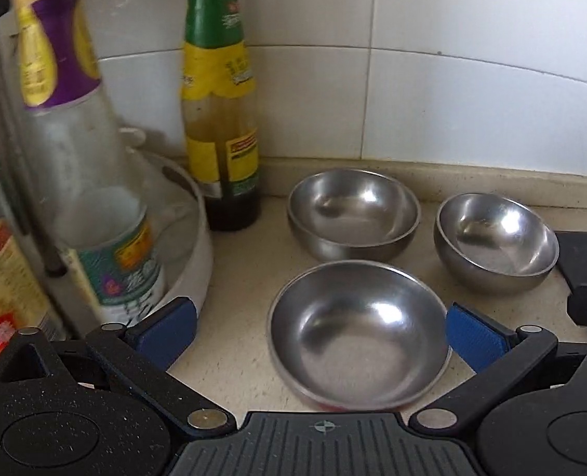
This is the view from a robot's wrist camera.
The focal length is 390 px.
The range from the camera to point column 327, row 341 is 25.0 cm.
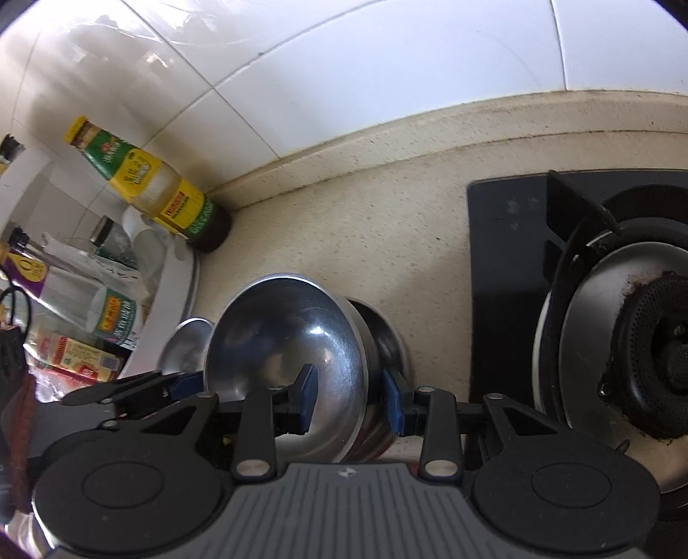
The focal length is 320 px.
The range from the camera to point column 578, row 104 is 19.7 cm.
